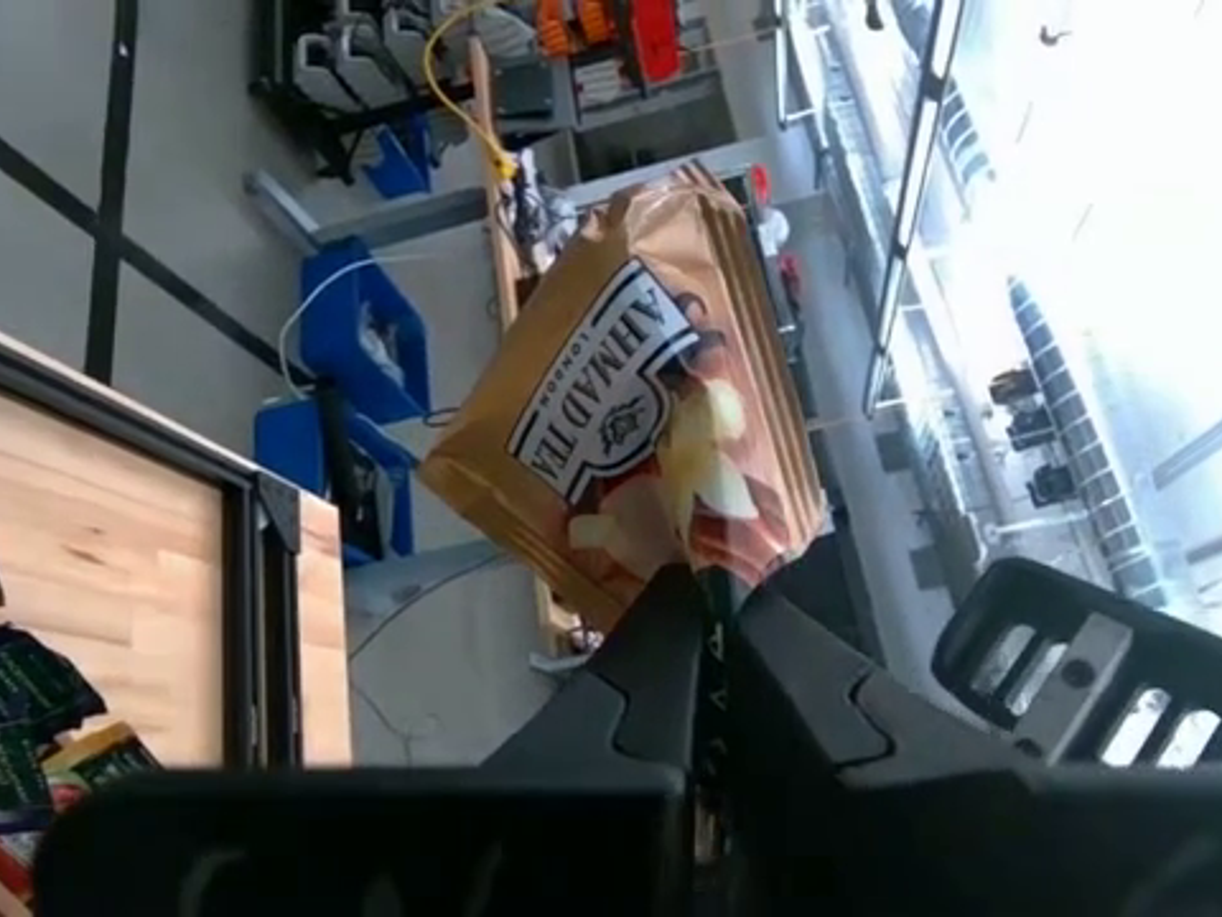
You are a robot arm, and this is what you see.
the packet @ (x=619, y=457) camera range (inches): 4
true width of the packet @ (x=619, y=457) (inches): 2
